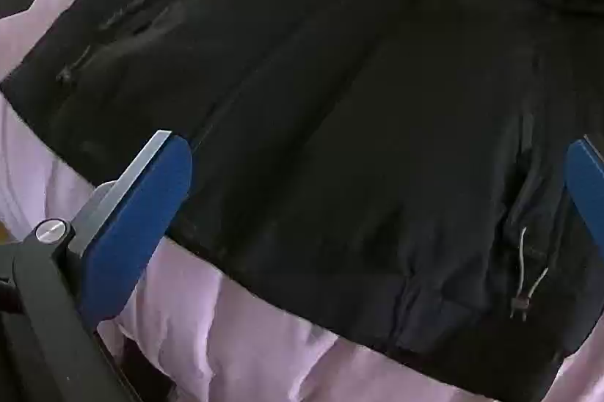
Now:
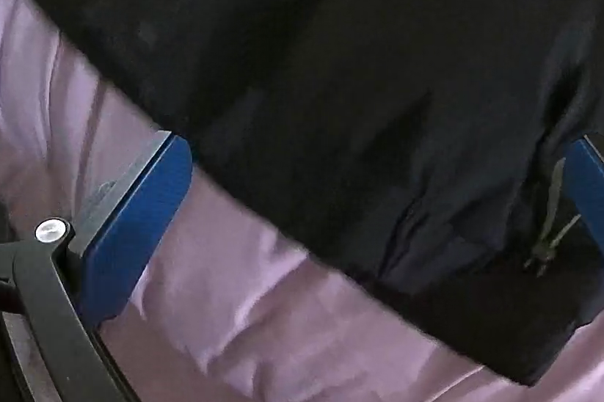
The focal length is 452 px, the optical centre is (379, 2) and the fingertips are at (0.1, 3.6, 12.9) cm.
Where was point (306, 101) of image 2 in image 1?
[311, 222]
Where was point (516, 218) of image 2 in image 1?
[492, 283]
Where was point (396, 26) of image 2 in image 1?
[371, 152]
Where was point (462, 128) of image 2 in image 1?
[433, 223]
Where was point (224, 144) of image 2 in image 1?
[254, 263]
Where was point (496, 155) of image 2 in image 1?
[464, 240]
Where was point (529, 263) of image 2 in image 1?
[513, 314]
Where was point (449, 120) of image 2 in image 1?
[421, 219]
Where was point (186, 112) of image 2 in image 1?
[221, 242]
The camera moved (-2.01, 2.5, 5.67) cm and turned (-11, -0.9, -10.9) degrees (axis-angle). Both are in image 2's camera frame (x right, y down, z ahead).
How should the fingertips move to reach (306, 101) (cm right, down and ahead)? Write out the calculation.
Same point in image 1: (311, 222)
Lens distortion: too large to triangulate
Depth ≈ 18.5 cm
Right of the camera ≈ -3.1 cm
Down from the camera ≈ 4.2 cm
From the fingertips = (right, down, depth) - fingertips = (-3.1, 4.2, 18.5) - (0.1, 3.6, 12.9) = (-3.2, 0.6, 5.6) cm
Is that point where the fingertips would close? no
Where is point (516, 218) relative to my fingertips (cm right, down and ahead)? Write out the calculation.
Same point in image 1: (492, 283)
Lens distortion: significant, but it mostly cancels in the depth
With the camera's turn undone = (492, 283) rotated by (11, 0.9, 10.9) degrees = (446, 190)
Disparity in x = 446 - 516 = -70 px
Pixels from centre = 446 - 379 = 67 px
Depth = (focal length * move right - pixels from centre * move ahead) / disparity = (452 * (-2.01) - 67 * 5.67) / (-70) = (-908.52 - 379.89) / (-70) = -1288.41 / (-70) = 18.4 cm
Right of the camera ≈ 6.3 cm
Down from the camera ≈ 10.0 cm
From the fingertips = (right, down, depth) - fingertips = (6.3, 10.0, 18.4) - (0.1, 3.6, 12.9) = (6.2, 6.4, 5.5) cm
Is that point where the fingertips would close? no
